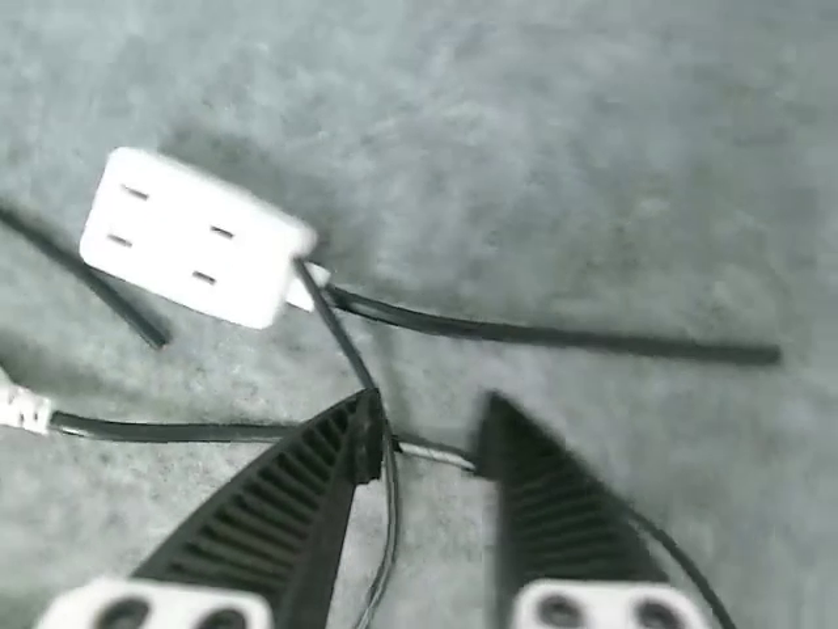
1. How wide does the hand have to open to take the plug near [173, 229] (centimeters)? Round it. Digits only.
3
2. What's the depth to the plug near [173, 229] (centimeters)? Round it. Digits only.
15
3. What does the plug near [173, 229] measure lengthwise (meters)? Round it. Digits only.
0.05
